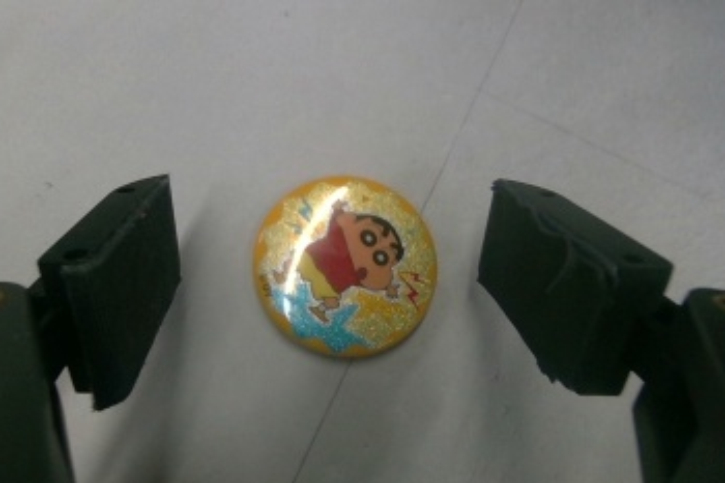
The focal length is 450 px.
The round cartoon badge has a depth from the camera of eleven centimetres.
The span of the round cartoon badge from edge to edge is four centimetres.
